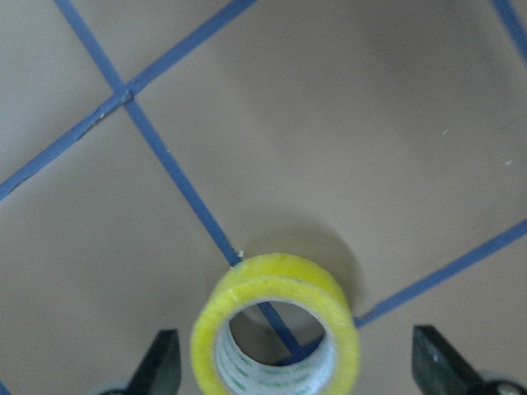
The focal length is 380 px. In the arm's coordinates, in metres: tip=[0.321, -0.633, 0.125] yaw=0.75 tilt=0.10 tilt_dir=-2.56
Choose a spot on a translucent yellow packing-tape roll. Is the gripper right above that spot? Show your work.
Translucent yellow packing-tape roll: at (278, 277)
Where the gripper would land: (297, 273)
Offset right in the picture ≈ -0.012 m
Offset up in the picture ≈ -0.001 m
Picture right, in the arm's axes = (cos(yaw), sin(yaw)) = (cos(0.75), sin(0.75)) = (0.732, 0.682)
Picture up, in the arm's axes = (-sin(yaw), cos(yaw)) = (-0.682, 0.732)
Move = offset right × picture right + offset up × picture up = -0.012 × (0.732, 0.682) + (-0.001) × (-0.682, 0.732) = (-0.008, -0.009) m
Target = tip + move = (0.321, -0.633) + (-0.008, -0.009) = (0.313, -0.642) m
Length of the move = √((-0.008)² + (-0.009)²) = 0.012 m
Lined up (within 0.02 m)? 0.012 < 0.02, so yes
